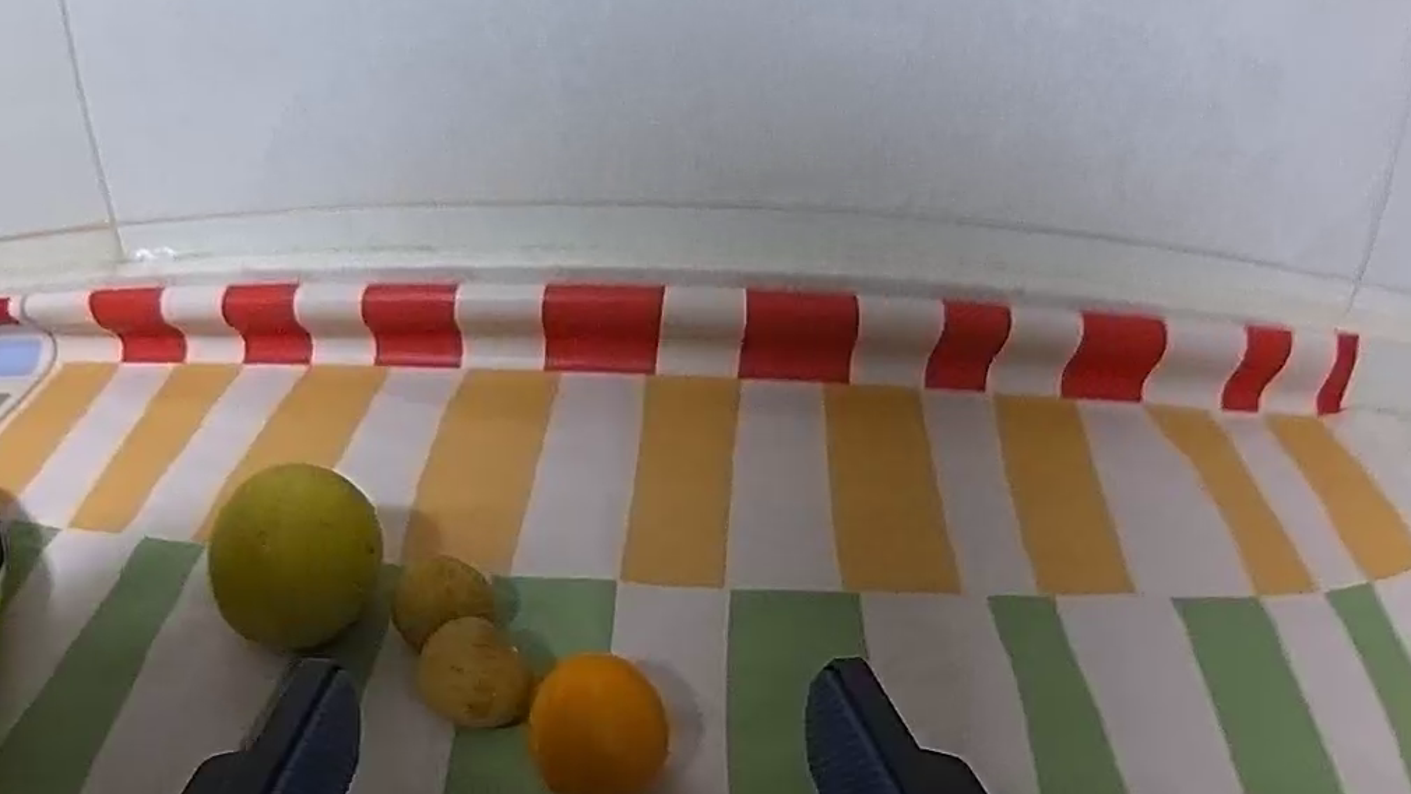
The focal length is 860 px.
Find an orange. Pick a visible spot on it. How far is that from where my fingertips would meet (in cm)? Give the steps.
Where the fingertips would meet: pixel (588, 677), depth ≈ 12.9 cm
Orange: pixel (597, 730), depth ≈ 17.9 cm
Ahead = object depth − fingertip depth = 17.9 − 12.9 = 5.0 cm
Right of the fingertips ≈ 0.2 cm
Down from the fingertips ≈ 2.6 cm
Total distance = √(ahead² + right² + down²) = √(5.0² + 0.2² + 2.6²) = 5.6 cm
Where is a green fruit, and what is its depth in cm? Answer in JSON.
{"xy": [294, 552], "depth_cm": 21.0}
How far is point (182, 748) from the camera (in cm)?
20.2
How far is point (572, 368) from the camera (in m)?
0.34
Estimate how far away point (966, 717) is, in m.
0.20
